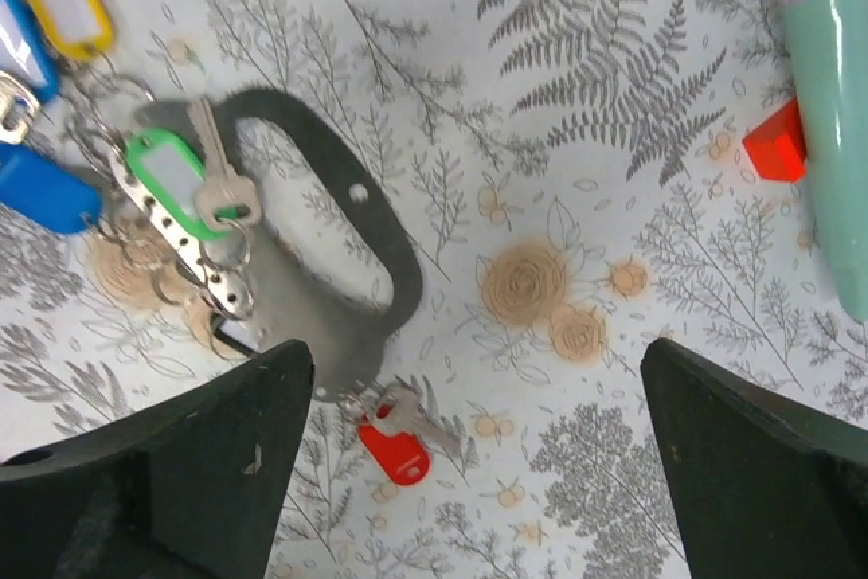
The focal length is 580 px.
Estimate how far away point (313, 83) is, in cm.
24.4
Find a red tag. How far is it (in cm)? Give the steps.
Location: (397, 450)
Edges: (376, 461), (409, 434)
Span in pixels = √((409 − 376)² + (461 − 434)²) = 43 px
Real span ≈ 2.1 cm
Distance from the camera = focal length × real span / span in pixels = 580 × 2.1 / 43 = 28.3 cm
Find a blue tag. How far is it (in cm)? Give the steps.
Location: (16, 177)
Edges: (21, 214), (51, 162)
Span in pixels = √((51 − 21)² + (214 − 162)²) = 60 px
Real span ≈ 2.3 cm
Distance from the camera = focal length × real span / span in pixels = 580 × 2.3 / 60 = 22.2 cm
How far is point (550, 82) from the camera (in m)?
0.266
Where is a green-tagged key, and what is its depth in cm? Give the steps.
Location: (163, 161)
Edges: (158, 204), (203, 165)
Span in pixels = √((203 − 158)² + (204 − 165)²) = 60 px
Real span ≈ 2.3 cm
Distance from the camera = focal length × real span / span in pixels = 580 × 2.3 / 60 = 22.2 cm
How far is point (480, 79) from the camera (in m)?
0.259
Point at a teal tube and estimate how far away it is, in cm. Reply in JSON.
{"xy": [828, 18], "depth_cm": 25.2}
